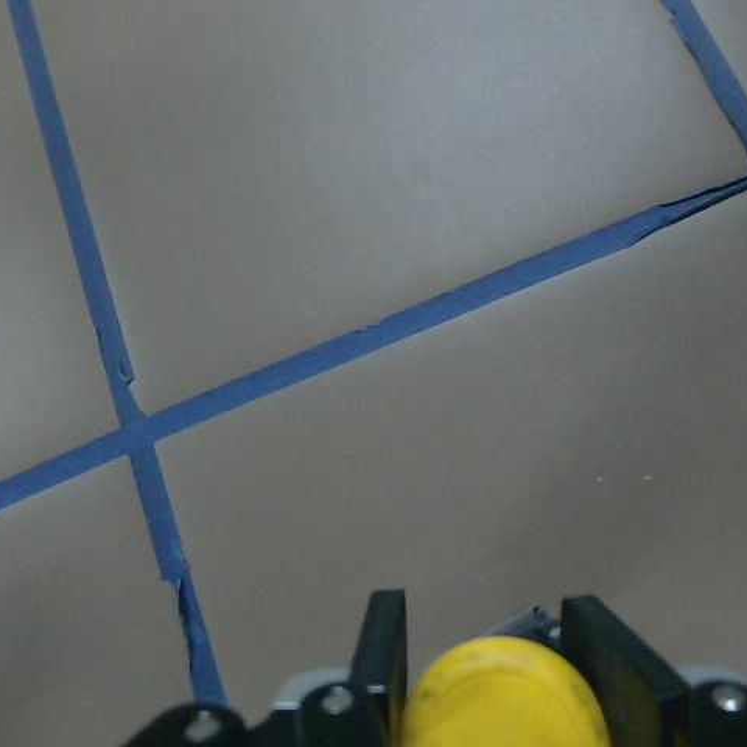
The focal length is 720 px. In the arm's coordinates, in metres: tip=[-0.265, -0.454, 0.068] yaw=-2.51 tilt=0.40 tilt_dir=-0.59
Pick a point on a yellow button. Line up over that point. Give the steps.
Yellow button: at (500, 691)
Going straight down, the gripper lands at: (485, 634)
Error right in the picture ≈ 0.005 m
Error up in the picture ≈ -0.006 m
Picture right, in the arm's axes = (cos(yaw), sin(yaw)) = (cos(-2.51), sin(-2.51)) = (-0.807, -0.590)
Picture up, in the arm's axes = (-sin(yaw), cos(yaw)) = (0.590, -0.807)
Move = error right × picture right + error up × picture up = 0.005 × (-0.807, -0.590) + (-0.006) × (0.590, -0.807) = (-0.008, 0.002) m
Target = tip + move = (-0.265, -0.454) + (-0.008, 0.002) = (-0.273, -0.452) m
Length of the move = √((-0.008)² + 0.002²) = 0.008 m
Lined up to begin with (within 0.02 m)? 0.008 < 0.02, so yes
